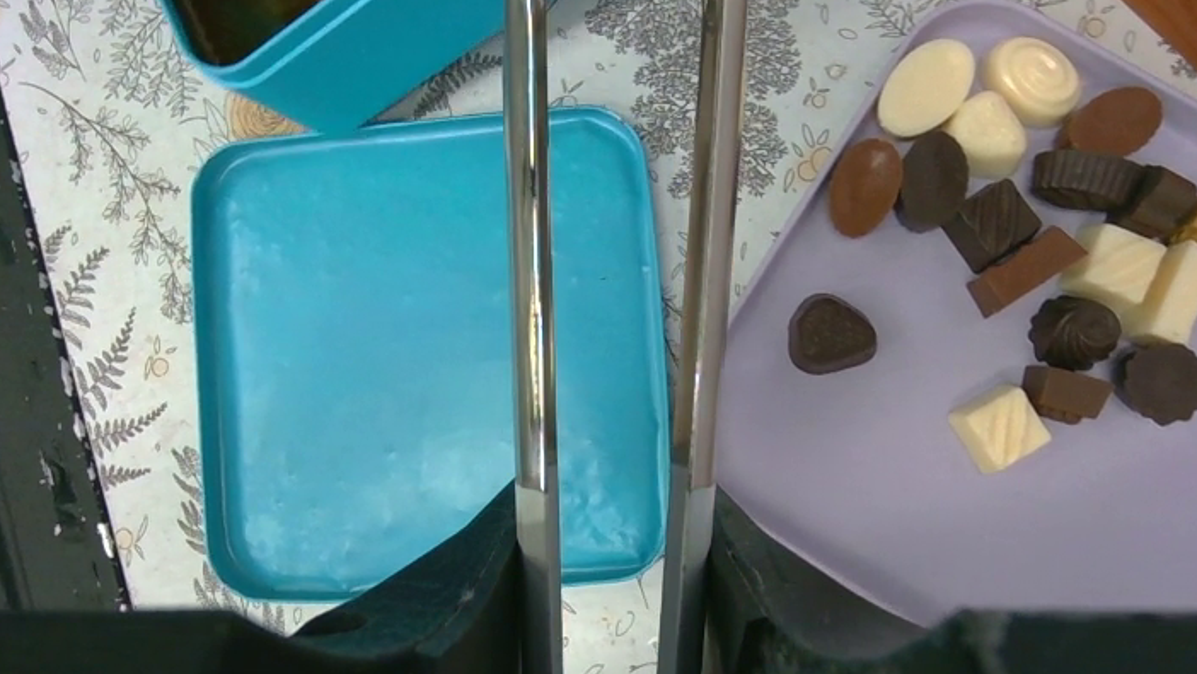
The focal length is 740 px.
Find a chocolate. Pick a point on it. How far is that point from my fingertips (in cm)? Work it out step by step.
Where the fingertips would meet: pixel (615, 490), depth ~ 14.9 cm
Chocolate: pixel (1076, 331), depth ~ 26.3 cm
Ahead = object depth - fingertip depth = 26.3 - 14.9 = 11.4 cm
Right of the fingertips ~ 16.5 cm
Down from the fingertips ~ -4.2 cm
Distance = sqrt(ahead**2 + right**2 + down**2) = sqrt(11.4**2 + 16.5**2 + (-4.2)**2) = 20.5 cm
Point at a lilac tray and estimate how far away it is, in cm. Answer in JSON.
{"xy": [1172, 517], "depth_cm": 27.4}
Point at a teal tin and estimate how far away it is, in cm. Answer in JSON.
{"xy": [387, 31], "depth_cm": 25.1}
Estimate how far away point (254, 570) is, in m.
0.298
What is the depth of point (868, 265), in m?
0.285
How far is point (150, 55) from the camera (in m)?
0.311
